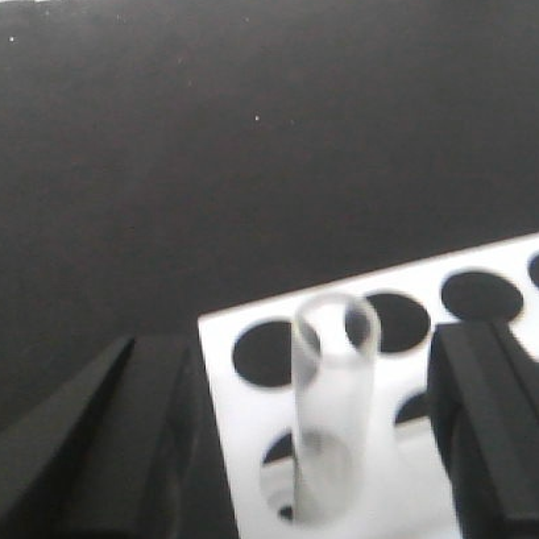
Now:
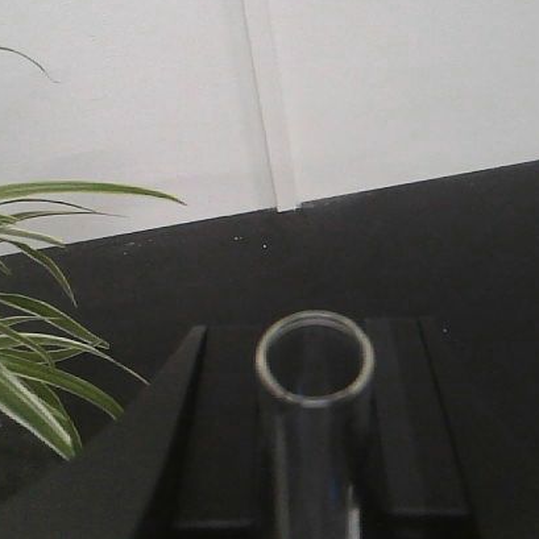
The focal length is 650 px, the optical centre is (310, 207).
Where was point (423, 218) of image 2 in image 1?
[232, 3]
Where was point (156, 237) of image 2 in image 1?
out of view
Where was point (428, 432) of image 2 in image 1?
on the gripper
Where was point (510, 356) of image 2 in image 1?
[342, 142]
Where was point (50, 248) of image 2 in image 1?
out of view
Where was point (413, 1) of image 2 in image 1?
out of view
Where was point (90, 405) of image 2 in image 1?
out of view
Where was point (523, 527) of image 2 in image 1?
on the gripper
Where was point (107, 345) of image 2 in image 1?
out of view
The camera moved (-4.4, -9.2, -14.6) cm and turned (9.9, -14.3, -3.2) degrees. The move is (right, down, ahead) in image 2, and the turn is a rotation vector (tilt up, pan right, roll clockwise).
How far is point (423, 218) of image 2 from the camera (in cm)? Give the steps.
Match in image 1: (232, 3)
Lens distortion: small
Corrected for the turn = (232, 3) rotated by (-9.9, 14.3, 3.2) degrees = (403, 122)
Parallax in y = 122 - 218 = -96 px
Pixels from centre = 122 - 207 = -85 px
Depth = (focal length * move down - pixels from centre * move ahead) / parallax = (650 * (-9.2) - (-85) * (-14.6)) / (-96) = (-5980 - 1241) / (-96) = -7221 / (-96) = 75.2 cm
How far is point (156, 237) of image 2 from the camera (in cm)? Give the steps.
Match in image 1: out of view, so can't triangulate
Depth: about 79.3 cm
